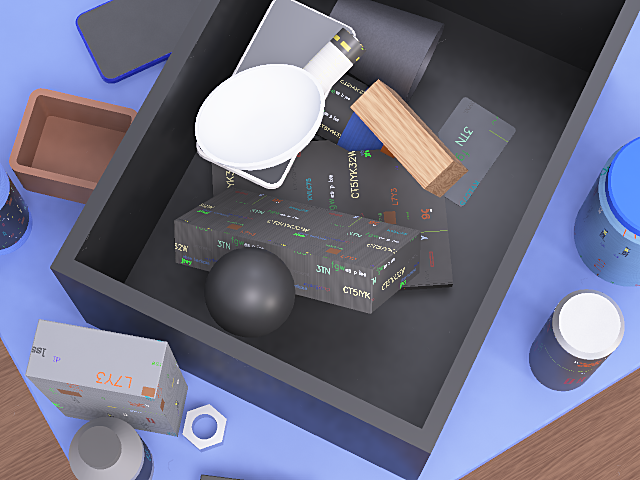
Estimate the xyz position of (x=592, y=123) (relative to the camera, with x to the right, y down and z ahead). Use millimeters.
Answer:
(234, -100, 1249)

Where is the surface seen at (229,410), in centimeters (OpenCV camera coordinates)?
(-7.3, 13.8, 117.8)

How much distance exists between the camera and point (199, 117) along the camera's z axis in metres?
1.111

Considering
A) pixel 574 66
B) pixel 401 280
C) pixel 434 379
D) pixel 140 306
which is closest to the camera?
pixel 140 306

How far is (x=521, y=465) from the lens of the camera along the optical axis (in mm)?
1997

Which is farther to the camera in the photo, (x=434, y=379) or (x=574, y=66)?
(x=574, y=66)

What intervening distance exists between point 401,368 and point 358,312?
0.058 m

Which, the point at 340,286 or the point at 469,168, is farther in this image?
the point at 469,168

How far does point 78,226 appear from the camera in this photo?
1.044 metres

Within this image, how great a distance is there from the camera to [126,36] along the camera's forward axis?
4.143ft

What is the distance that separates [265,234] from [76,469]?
0.225m

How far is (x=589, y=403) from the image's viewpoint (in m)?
2.022

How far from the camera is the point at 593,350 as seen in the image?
1.055 metres

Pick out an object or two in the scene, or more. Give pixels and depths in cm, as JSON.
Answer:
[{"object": "nut", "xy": [197, 416], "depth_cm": 116.0}, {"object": "bowl", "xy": [260, 117], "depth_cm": 112.5}]

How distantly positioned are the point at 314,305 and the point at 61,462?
0.908m

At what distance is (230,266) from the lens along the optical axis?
1044 millimetres

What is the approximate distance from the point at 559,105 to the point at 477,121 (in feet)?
0.239

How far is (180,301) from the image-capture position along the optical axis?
3.939 feet
